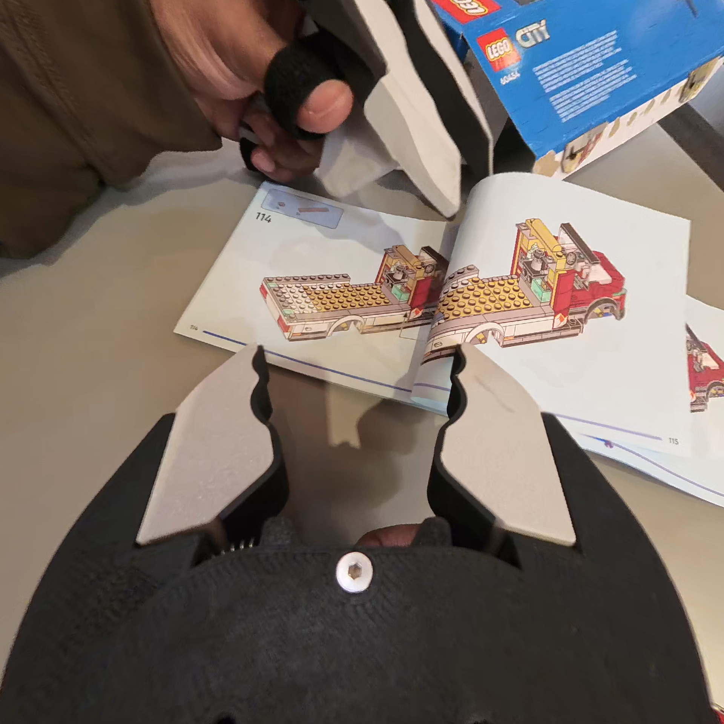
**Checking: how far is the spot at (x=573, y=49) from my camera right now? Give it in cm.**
~17.5 centimeters

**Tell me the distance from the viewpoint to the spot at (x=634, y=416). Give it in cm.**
~14.7 centimeters

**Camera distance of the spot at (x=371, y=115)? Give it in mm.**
~120 millimeters

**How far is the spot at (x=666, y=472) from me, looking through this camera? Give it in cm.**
~15.1 centimeters

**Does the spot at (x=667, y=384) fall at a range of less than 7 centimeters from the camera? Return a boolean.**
False

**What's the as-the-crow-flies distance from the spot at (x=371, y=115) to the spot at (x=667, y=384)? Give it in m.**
~0.188 meters

